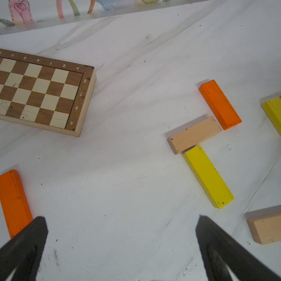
Prompt: my fingertips and the orange block at [13, 199], less than 13 inches apart? Reply YES or NO.
Response: YES

